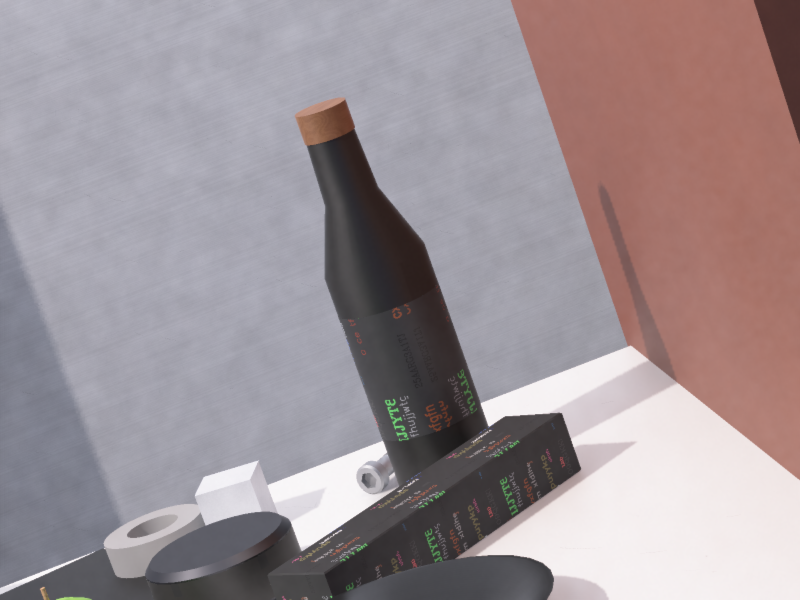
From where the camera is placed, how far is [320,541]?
5.592 ft

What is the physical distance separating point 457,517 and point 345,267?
16.7 centimetres

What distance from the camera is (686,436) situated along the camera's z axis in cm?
178.6

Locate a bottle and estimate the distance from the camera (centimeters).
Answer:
(388,303), 179.7 centimeters

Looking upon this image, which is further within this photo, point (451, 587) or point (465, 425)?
point (465, 425)

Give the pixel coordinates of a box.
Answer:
(437, 509)

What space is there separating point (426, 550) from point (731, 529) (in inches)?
6.96

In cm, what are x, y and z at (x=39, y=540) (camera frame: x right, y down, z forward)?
(-46.2, 30.8, 413.3)

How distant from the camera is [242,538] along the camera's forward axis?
5.770 feet

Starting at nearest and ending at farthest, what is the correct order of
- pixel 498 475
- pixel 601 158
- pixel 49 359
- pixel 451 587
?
1. pixel 451 587
2. pixel 498 475
3. pixel 601 158
4. pixel 49 359

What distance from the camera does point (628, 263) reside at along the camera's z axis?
1.903m

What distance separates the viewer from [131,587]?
1.867 metres

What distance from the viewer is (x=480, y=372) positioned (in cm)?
420.9

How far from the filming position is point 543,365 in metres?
4.224

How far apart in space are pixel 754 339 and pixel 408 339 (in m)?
0.245

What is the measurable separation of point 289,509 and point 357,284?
7.14 inches

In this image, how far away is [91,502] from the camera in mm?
4138

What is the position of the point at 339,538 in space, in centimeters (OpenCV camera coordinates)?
(-3.2, 12.5, 169.8)

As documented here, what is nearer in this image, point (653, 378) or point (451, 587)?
point (451, 587)
